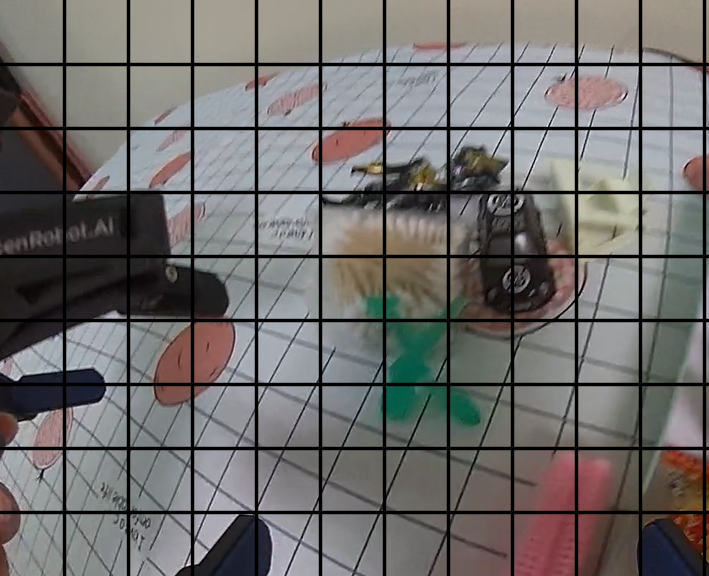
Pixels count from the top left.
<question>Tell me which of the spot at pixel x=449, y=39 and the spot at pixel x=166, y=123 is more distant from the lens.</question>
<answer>the spot at pixel x=166, y=123</answer>
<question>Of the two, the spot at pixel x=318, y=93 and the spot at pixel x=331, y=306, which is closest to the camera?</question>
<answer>the spot at pixel x=331, y=306</answer>
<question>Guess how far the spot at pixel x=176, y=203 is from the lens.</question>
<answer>about 0.438 m</answer>
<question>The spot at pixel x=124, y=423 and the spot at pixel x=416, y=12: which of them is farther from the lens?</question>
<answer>the spot at pixel x=416, y=12</answer>
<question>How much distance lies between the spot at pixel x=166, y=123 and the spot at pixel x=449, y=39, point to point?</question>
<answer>about 0.508 m</answer>
